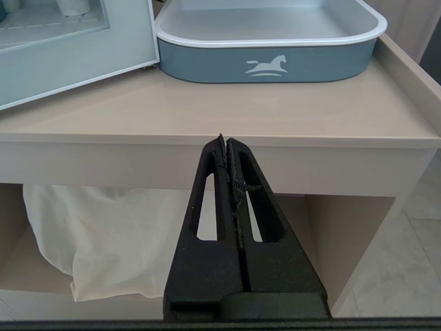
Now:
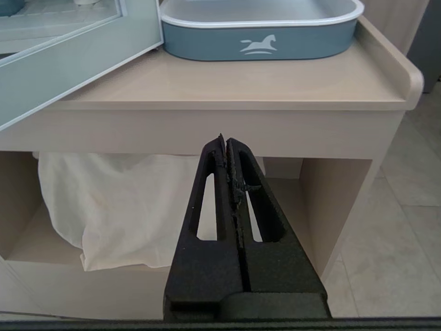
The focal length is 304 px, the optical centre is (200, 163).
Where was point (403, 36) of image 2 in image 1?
[416, 43]
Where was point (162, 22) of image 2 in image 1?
[157, 39]
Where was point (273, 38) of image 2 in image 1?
[283, 59]
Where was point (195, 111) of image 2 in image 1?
[195, 146]
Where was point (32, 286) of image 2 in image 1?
[21, 312]
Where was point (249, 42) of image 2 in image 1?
[256, 63]
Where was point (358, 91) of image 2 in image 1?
[384, 123]
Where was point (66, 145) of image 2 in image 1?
[49, 178]
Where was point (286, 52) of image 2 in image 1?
[297, 74]
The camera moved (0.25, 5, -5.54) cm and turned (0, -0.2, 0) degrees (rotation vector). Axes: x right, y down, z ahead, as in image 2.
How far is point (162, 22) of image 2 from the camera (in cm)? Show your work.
Match in image 1: (157, 39)
Lens distortion: small
With the camera's turn undone = (157, 39) rotated by (0, 0.2, 0) degrees = (158, 39)
Parallax in y = 39 - 22 = 17 px
Pixels from centre = 39 - 163 = -124 px
Depth = (focal length * move down - pixels from centre * move ahead) / parallax = (304 * 5 - (-124) * (-5.54)) / 17 = (1520 - 686.96) / 17 = 833.04 / 17 = 49.0 cm
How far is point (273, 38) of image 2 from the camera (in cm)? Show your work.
Match in image 1: (283, 59)
Lens distortion: small
With the camera's turn undone = (283, 59) rotated by (0, 0.2, 0) degrees = (284, 59)
Parallax in y = 59 - 38 = 21 px
Pixels from centre = 59 - 163 = -104 px
Depth = (focal length * move down - pixels from centre * move ahead) / parallax = (304 * 5 - (-104) * (-5.54)) / 21 = (1520 - 576.16) / 21 = 943.84 / 21 = 44.9 cm
